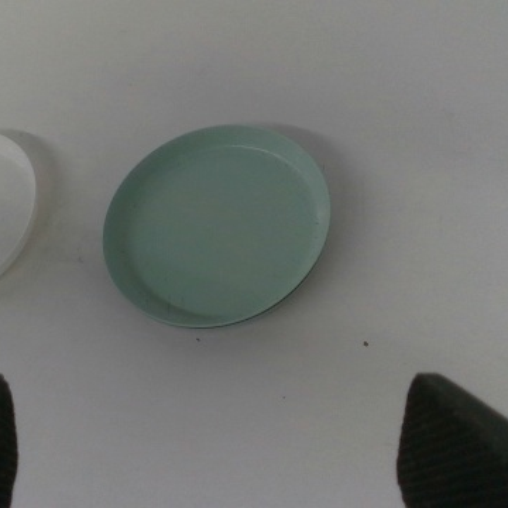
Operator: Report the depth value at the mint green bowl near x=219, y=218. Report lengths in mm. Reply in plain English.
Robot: Along the camera's viewing axis, the mint green bowl near x=219, y=218 is 528 millimetres out.
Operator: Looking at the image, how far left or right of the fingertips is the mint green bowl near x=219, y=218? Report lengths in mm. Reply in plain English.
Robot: Taken left-right from the claw, the mint green bowl near x=219, y=218 is located 29 millimetres right.
